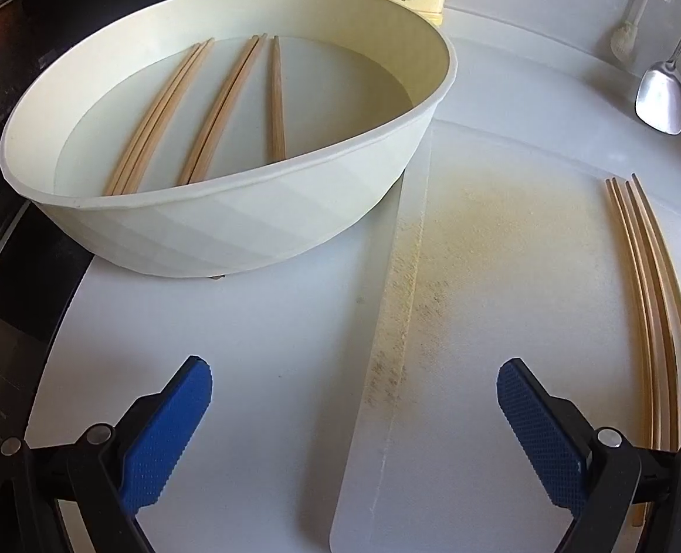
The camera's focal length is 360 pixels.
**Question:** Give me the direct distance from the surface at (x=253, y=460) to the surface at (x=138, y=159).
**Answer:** Straight-line distance, the surface at (x=253, y=460) to the surface at (x=138, y=159): 0.177 m.

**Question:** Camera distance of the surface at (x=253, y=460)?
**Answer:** The surface at (x=253, y=460) has a depth from the camera of 0.133 m.

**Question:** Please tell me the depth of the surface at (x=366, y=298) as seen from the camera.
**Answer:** The surface at (x=366, y=298) is at a depth of 0.173 m.

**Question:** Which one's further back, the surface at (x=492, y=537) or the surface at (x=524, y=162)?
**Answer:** Comparing the surface at (x=492, y=537) with the surface at (x=524, y=162), the object at greater depth is the surface at (x=524, y=162).

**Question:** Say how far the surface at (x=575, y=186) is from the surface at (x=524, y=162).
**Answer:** A string stretched from the surface at (x=575, y=186) to the surface at (x=524, y=162) would measure 0.044 m.

